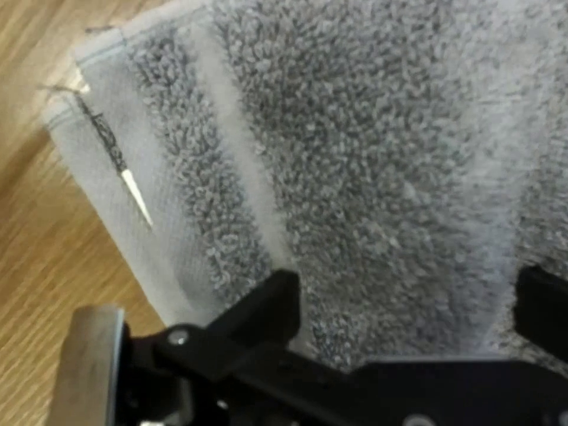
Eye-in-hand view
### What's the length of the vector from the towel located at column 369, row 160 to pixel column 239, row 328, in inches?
2.6

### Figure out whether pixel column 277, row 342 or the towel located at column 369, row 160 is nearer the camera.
pixel column 277, row 342

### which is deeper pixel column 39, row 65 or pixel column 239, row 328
pixel column 39, row 65

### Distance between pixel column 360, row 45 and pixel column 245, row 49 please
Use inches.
1.4

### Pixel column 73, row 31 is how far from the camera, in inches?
5.5

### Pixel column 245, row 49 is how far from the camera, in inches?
5.4

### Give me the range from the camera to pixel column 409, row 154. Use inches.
5.3

